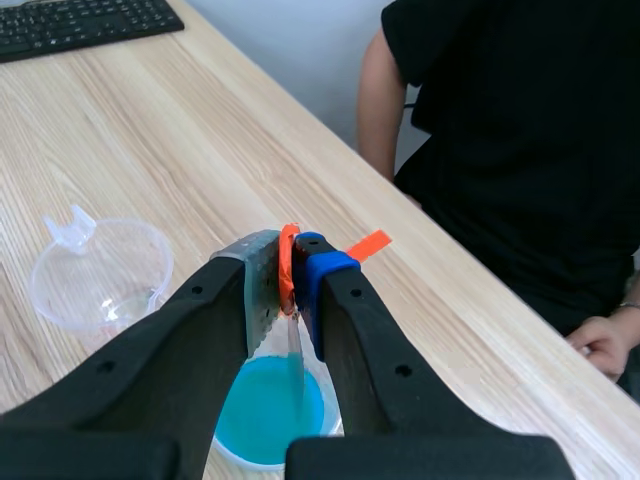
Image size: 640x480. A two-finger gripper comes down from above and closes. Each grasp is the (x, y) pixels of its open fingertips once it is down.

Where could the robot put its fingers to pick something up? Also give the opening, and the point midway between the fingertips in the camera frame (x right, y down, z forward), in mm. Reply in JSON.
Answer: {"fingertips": [[86, 208], [107, 275]], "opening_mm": 76, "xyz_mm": [-194, 2, 328]}

